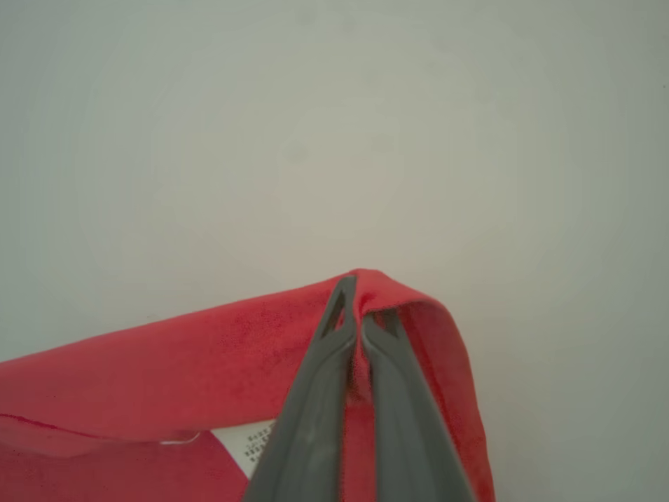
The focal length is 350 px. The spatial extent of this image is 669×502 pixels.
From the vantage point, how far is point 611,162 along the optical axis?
0.148 metres

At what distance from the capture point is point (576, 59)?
0.153m

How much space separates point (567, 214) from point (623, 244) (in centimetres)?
3.0

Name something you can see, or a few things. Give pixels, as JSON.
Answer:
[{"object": "red garment", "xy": [133, 376]}, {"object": "white label", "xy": [249, 443]}]

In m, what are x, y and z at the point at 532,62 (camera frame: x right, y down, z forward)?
(0.093, -0.089, 0.159)

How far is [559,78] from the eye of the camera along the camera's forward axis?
0.155 meters

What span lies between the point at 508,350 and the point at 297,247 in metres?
0.108

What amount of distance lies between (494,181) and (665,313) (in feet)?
0.336

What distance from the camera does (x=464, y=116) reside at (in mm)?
162

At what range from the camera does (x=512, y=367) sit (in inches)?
5.59

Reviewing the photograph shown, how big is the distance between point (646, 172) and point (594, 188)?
2.4 centimetres

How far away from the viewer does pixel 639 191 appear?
0.145 m

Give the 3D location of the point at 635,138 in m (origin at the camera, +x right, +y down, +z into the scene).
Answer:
(0.137, -0.052, 0.146)

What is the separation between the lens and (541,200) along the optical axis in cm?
15.2

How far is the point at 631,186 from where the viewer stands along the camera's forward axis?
0.146 m
